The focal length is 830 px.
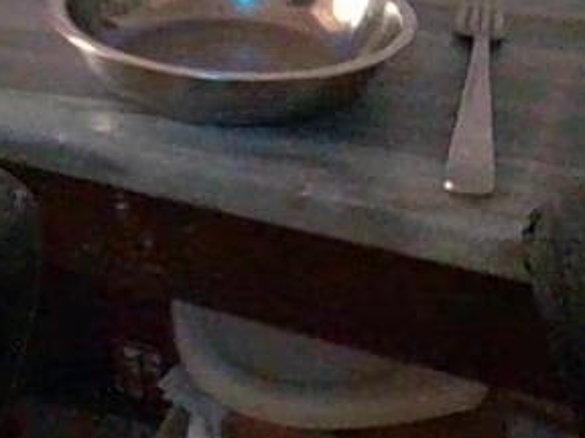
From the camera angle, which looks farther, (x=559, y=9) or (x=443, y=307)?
(x=559, y=9)

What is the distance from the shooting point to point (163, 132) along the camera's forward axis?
28.6 cm

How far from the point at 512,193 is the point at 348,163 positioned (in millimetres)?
53

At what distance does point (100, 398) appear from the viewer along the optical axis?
1.028 metres

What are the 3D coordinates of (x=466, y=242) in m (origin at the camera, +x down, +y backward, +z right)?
(0.007, -0.257, 0.053)

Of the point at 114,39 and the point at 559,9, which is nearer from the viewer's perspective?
the point at 114,39

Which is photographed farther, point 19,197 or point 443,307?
point 443,307

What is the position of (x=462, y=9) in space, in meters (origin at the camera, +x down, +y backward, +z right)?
(-0.104, -0.406, 0.083)

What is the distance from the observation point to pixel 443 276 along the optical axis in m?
0.266

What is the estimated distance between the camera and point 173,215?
284mm

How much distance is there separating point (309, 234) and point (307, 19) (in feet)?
0.404

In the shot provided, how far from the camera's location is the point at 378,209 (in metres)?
0.261

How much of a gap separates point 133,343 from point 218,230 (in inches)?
27.20

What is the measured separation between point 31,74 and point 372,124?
13.6 centimetres

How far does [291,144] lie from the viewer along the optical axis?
284mm

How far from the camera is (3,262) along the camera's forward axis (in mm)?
82

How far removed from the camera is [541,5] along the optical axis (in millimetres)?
428

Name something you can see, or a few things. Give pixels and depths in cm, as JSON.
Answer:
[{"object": "shallow steel dish", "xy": [232, 27], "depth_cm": 35.6}, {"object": "slim metal fork", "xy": [470, 108], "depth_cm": 31.0}]
